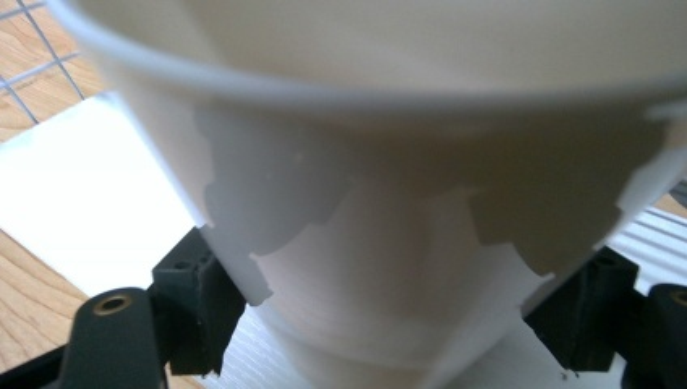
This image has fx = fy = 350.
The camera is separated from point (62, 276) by six inches.
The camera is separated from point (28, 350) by five inches.
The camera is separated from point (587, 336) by three inches.
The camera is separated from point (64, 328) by five inches.
